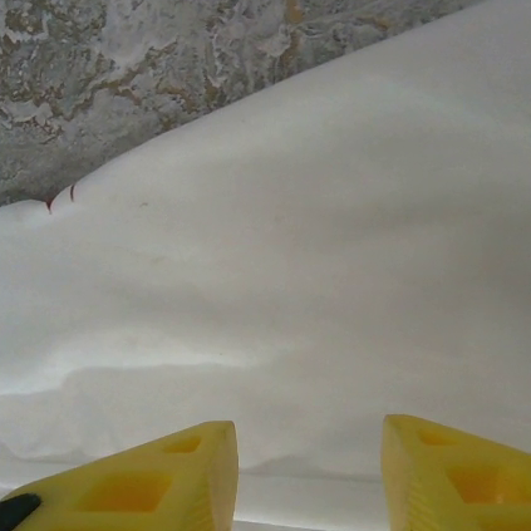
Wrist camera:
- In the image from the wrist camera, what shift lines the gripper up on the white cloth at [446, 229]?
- 0.033 m right and 0.027 m up
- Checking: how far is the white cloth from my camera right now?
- 0.118 m
